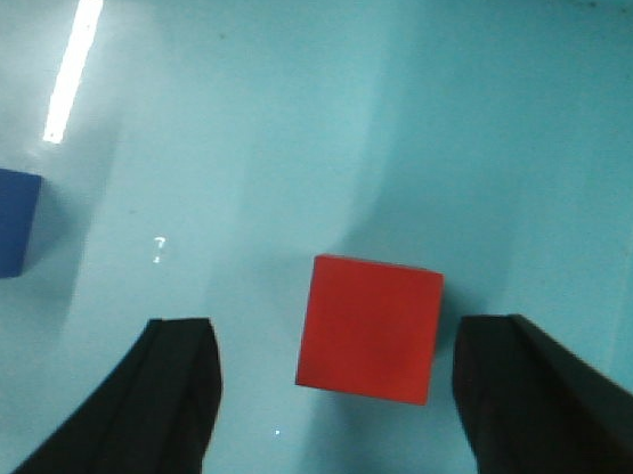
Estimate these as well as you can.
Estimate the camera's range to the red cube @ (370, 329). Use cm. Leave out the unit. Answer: 15.9
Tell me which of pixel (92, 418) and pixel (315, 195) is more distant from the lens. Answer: pixel (315, 195)
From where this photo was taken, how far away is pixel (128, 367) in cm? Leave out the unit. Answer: 9.9
